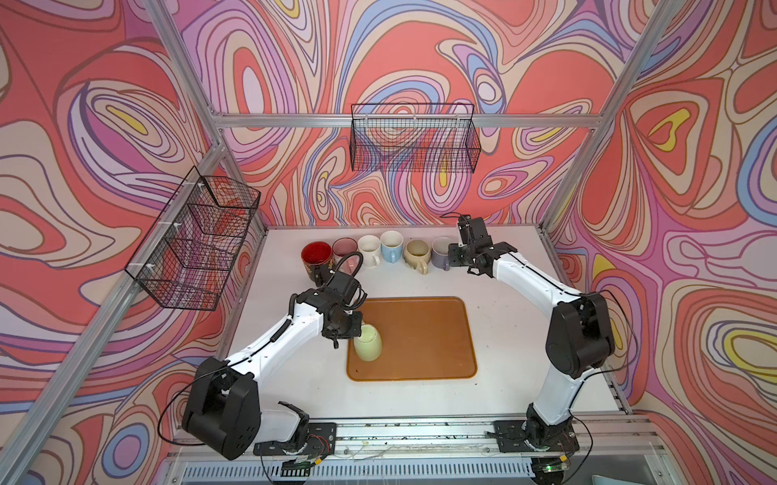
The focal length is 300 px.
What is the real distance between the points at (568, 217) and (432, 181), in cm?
53.3
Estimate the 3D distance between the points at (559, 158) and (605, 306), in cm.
72.6
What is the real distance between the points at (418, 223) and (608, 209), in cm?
65.7
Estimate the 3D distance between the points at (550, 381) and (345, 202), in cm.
90.1
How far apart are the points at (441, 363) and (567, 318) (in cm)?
46.6
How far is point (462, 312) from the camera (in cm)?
97.3
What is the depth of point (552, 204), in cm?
119.5
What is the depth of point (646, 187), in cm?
77.4
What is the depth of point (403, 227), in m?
1.267
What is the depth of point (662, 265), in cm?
72.0
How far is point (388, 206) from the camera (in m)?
1.203
